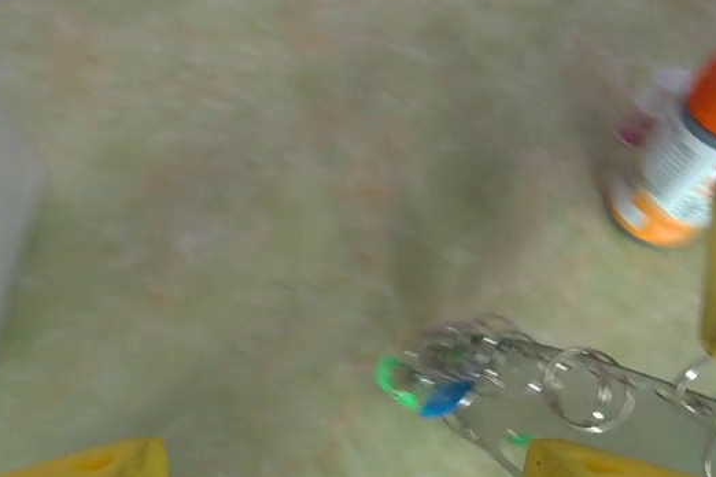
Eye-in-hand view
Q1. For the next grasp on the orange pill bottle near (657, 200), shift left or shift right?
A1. right

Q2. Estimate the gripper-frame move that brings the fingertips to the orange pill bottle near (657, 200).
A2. 17.3 centimetres to the right, 4.3 centimetres down, 21.3 centimetres forward

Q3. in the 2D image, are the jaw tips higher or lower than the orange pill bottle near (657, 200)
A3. lower

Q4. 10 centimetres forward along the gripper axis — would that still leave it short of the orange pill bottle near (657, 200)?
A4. yes

